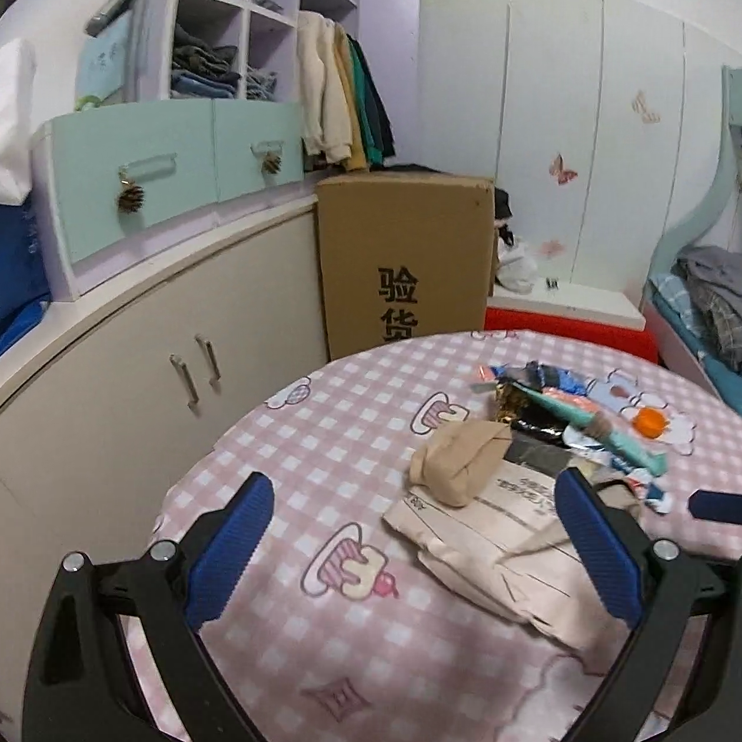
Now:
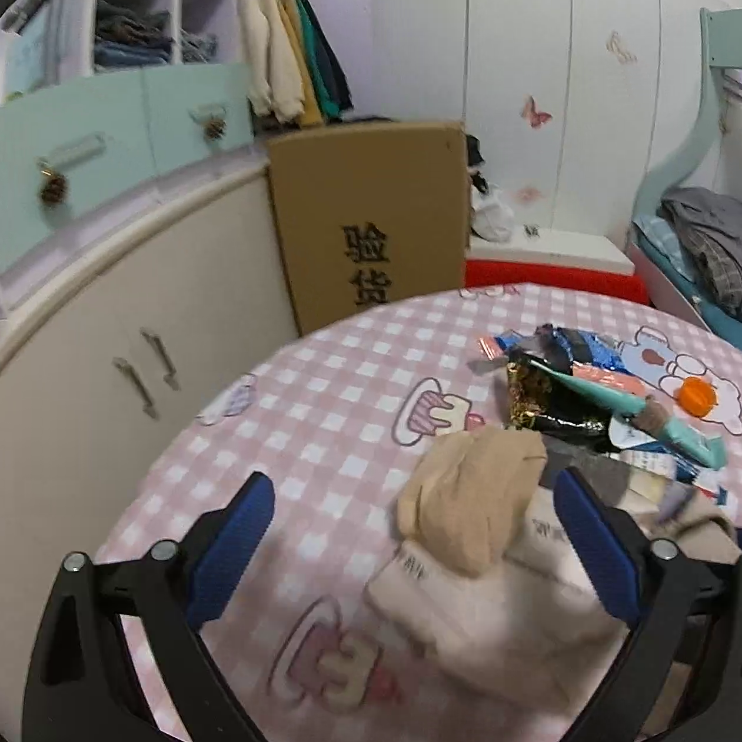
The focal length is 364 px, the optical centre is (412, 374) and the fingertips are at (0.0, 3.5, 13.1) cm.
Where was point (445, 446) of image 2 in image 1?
[445, 428]
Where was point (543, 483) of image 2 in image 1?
[508, 457]
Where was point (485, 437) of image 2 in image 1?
[471, 423]
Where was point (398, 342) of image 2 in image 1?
[420, 366]
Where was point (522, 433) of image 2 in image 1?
[496, 424]
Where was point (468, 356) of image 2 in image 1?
[471, 380]
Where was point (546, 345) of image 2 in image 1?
[530, 375]
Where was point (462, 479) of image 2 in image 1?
[453, 446]
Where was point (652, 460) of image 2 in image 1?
[592, 453]
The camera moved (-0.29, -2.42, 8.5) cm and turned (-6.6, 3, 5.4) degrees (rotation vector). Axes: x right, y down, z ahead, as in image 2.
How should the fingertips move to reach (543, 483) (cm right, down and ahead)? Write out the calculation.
Match in image 1: (508, 457)
Lens distortion: small
Without the rotation = (508, 457) rotated by (6.6, -3, -5.4) degrees = (492, 405)
Parallax in y = 405 - 483 = -78 px
Pixels from centre = 405 - 374 = 31 px
Depth = (focal length * move down - pixels from centre * move ahead) / parallax = (364 * (-2.42) - 31 * 8.5) / (-78) = (-880.88 - 263.5) / (-78) = -1144.38 / (-78) = 14.7 cm
Right of the camera ~ 5.7 cm
Down from the camera ~ 4.7 cm
From the fingertips = (right, down, depth) - fingertips = (5.7, 4.7, 14.7) - (0.0, 3.5, 13.1) = (5.7, 1.2, 1.6) cm
Between the fingers? no
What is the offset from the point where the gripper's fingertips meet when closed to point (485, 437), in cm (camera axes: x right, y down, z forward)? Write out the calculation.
Match in image 1: (471, 423)
Lens distortion: small
Without the rotation = (471, 423) rotated by (6.6, -3, -5.4) degrees = (454, 376)
Parallax in y = 376 - 437 = -61 px
Pixels from centre = 376 - 374 = 2 px
Depth = (focal length * move down - pixels from centre * move ahead) / parallax = (364 * (-2.42) - 2 * 8.5) / (-61) = (-880.88 - 17) / (-61) = -897.88 / (-61) = 14.7 cm
Right of the camera = (x - centre x) * depth / focal length = (485 - 412) * 14.7 / 364 = 2.9 cm
Down from the camera = (y - centre y) * depth / focal length = (437 - 374) * 14.7 / 364 = 2.5 cm
From the fingertips = (right, down, depth) - fingertips = (2.9, 2.5, 14.7) - (0.0, 3.5, 13.1) = (2.9, -1.0, 1.6) cm
Between the fingers? no
